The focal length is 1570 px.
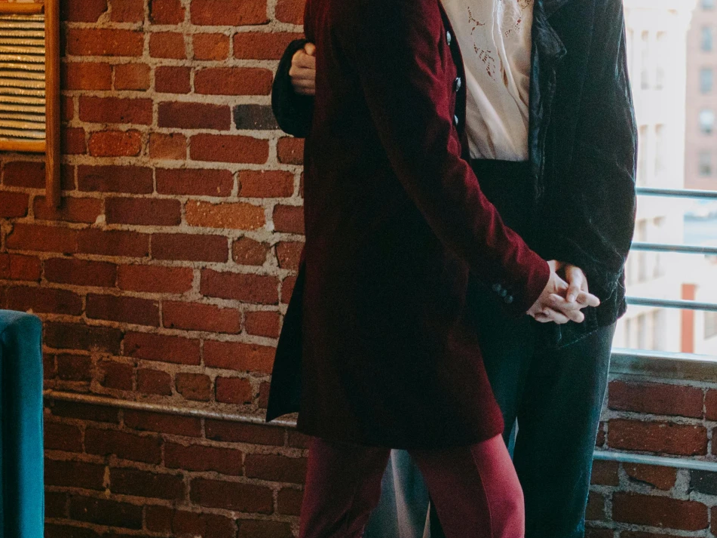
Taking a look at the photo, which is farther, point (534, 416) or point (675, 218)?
point (675, 218)

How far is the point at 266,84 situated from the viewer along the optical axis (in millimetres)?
3652

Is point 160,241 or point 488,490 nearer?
point 488,490

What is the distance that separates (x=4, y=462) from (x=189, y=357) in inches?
45.7

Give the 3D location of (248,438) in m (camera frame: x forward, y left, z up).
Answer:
(3.77, 0.26, -0.40)

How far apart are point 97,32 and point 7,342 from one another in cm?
139

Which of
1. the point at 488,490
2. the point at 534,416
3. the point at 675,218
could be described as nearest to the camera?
the point at 488,490

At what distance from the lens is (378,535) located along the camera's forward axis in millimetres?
3443

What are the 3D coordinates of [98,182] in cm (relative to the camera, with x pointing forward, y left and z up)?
(391, 64, 21)

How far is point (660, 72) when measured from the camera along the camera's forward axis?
11.1ft

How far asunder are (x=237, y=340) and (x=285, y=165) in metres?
0.44

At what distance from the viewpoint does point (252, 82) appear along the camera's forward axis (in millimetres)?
3672

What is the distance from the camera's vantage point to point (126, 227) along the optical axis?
3.88 meters

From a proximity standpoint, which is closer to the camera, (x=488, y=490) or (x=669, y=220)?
(x=488, y=490)

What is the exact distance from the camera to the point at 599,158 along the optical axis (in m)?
2.68

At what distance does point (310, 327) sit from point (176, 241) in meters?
1.35

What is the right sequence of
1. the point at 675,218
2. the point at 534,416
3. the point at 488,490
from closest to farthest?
the point at 488,490 < the point at 534,416 < the point at 675,218

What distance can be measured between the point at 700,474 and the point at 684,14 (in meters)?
0.97

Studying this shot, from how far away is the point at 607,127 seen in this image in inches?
106

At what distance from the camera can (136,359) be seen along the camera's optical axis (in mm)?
3900

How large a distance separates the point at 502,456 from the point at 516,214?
1.44ft

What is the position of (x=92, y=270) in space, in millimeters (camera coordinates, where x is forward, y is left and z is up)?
(3934, 662, -4)

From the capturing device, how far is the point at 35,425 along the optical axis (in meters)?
2.74
